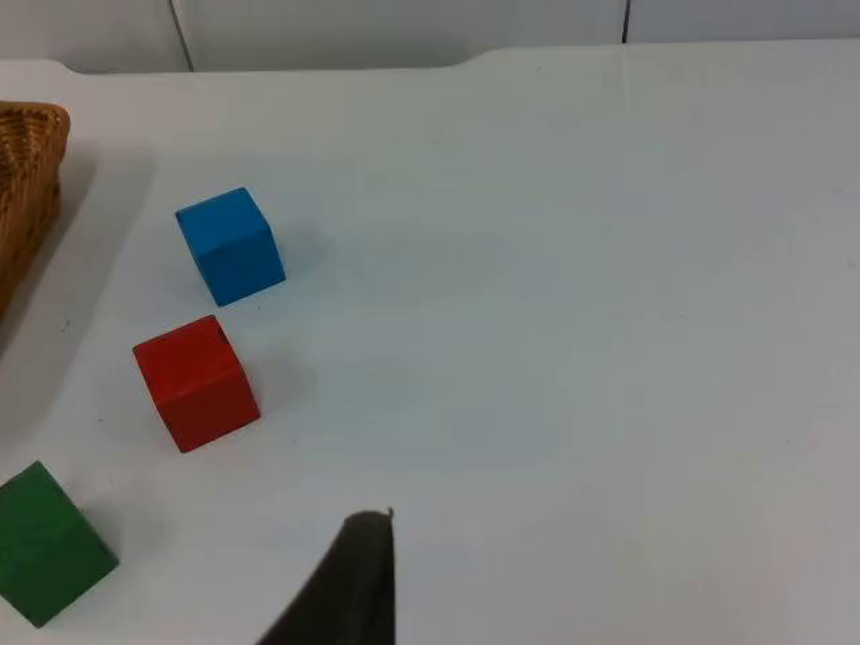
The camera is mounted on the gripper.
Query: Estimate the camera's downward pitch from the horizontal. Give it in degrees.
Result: 48 deg
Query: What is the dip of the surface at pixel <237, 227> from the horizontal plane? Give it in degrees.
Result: 2 deg
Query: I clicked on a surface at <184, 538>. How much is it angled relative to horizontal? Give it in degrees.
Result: 0 deg
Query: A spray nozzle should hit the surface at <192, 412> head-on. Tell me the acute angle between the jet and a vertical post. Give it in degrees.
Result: 90 deg
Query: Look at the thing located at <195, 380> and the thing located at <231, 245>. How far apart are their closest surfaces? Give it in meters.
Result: 0.06 m
